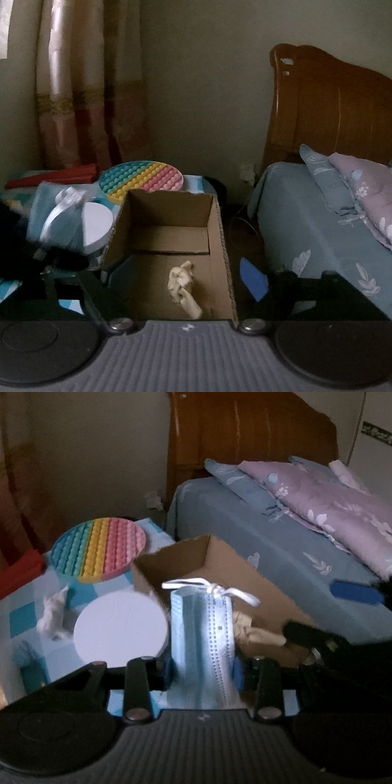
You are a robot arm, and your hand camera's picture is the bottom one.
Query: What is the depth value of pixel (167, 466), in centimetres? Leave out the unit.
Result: 104.6
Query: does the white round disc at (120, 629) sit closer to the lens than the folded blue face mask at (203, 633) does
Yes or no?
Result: no
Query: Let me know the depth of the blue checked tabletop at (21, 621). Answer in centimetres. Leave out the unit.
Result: 28.1
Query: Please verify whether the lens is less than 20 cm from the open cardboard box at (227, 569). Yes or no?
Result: no
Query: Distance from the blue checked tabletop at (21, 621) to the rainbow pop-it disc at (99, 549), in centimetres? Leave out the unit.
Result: 19.8
